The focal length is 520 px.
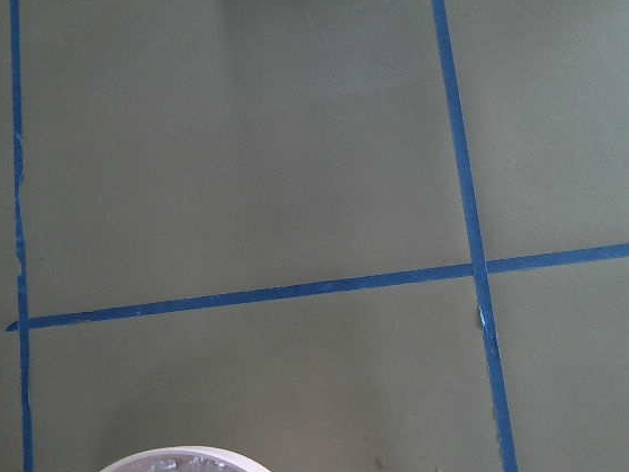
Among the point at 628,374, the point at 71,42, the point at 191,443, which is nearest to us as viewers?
the point at 628,374

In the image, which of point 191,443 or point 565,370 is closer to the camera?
point 565,370

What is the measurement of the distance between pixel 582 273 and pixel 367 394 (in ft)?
0.625

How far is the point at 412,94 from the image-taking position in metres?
0.441

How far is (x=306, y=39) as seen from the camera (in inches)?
18.22

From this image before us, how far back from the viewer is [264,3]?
47.4 centimetres

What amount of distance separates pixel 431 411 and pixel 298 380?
4.23 inches

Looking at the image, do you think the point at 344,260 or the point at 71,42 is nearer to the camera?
the point at 344,260

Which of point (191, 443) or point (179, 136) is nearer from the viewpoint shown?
point (191, 443)

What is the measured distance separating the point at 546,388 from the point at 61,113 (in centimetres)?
48.7

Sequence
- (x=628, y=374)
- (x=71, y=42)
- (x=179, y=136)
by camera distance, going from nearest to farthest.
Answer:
1. (x=628, y=374)
2. (x=179, y=136)
3. (x=71, y=42)

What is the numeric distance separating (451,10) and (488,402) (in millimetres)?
321

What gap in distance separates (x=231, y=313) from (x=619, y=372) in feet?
0.998

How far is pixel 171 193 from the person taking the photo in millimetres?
464

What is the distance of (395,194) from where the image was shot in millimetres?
432

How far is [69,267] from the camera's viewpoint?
47.0 centimetres

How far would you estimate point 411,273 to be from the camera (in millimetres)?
422

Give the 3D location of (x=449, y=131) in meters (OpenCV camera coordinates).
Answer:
(0.111, -0.086, 0.432)

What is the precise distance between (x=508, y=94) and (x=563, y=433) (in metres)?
0.267

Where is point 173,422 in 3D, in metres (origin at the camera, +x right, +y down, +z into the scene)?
(-0.119, 0.159, 0.436)

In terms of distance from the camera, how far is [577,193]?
0.411 meters

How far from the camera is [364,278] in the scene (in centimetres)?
42.7

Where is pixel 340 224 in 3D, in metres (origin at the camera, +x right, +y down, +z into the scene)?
(0.022, -0.009, 0.436)
